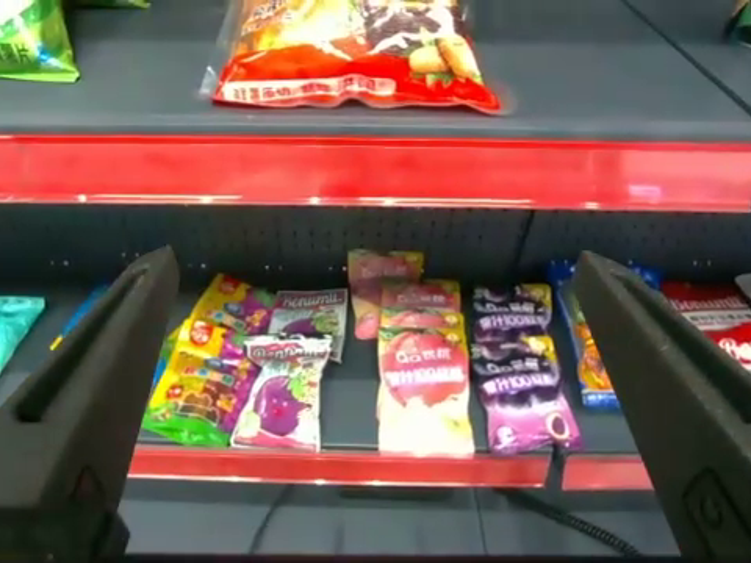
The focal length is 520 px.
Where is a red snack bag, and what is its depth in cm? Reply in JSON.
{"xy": [359, 53], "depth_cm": 30.9}
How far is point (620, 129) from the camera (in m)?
0.302
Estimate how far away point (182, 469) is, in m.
0.614
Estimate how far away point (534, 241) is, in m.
0.739
